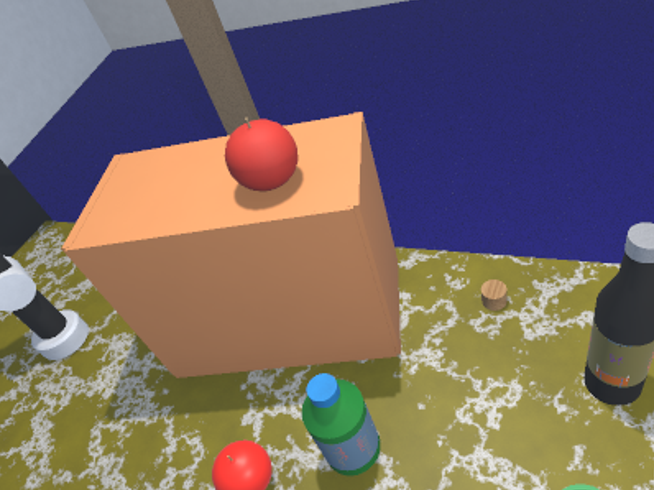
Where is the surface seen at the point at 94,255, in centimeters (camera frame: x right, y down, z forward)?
(-23.9, 1.2, 56.9)

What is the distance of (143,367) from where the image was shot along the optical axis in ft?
2.517

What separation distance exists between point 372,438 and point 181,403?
27.9 centimetres

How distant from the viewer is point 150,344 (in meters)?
0.683

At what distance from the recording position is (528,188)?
6.375ft

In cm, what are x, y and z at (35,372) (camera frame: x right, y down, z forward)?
(-43.0, 18.9, 81.6)

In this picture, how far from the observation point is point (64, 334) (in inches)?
31.67

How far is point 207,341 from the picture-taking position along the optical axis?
670mm

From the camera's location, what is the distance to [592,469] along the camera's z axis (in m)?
0.517

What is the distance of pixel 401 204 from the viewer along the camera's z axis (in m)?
2.058

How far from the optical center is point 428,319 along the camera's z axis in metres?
0.696

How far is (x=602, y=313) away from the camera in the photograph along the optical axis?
479 millimetres

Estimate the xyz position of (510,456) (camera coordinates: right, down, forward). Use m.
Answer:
(0.194, 0.223, 0.548)

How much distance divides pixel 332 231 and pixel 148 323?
0.275 metres
